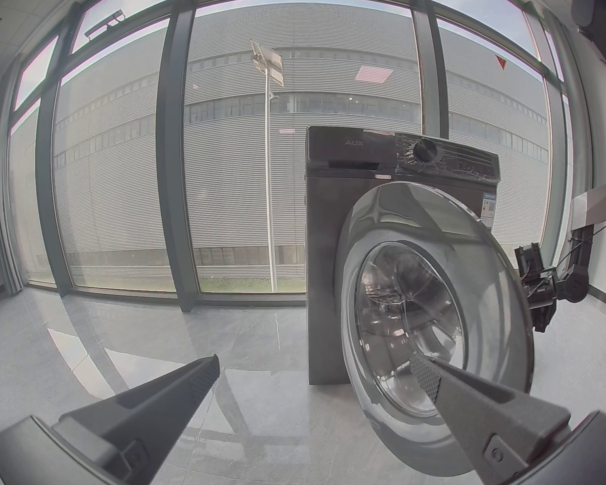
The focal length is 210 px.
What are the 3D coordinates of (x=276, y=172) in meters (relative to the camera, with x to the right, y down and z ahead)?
(-0.147, -0.380, 1.092)

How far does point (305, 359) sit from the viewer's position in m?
0.79

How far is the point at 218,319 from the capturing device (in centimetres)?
108.9

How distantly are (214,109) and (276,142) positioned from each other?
16.37 inches

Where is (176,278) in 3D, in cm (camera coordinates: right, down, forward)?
(-74.6, 20.3, 108.5)

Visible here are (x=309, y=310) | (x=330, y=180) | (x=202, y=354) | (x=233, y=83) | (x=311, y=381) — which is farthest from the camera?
(x=233, y=83)

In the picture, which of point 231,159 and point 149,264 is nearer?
point 231,159

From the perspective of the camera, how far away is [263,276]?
1249 mm

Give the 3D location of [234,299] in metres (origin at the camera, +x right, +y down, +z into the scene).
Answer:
(-0.433, 0.355, 1.223)

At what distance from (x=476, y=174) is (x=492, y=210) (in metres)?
0.14

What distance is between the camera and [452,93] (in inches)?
36.49

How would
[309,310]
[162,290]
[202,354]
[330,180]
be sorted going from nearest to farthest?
[330,180] → [309,310] → [202,354] → [162,290]

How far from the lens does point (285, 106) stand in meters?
0.99

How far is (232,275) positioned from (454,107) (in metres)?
1.75

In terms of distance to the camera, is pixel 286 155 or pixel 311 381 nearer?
pixel 311 381

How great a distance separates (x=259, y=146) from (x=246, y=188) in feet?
0.80

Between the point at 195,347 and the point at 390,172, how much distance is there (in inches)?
42.02

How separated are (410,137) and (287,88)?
85.6cm

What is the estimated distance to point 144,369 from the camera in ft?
2.20

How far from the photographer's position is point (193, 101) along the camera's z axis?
0.98 meters

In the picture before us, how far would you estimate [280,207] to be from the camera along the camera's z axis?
1.14 meters

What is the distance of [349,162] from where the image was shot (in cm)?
45.1

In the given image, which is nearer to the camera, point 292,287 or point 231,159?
point 231,159
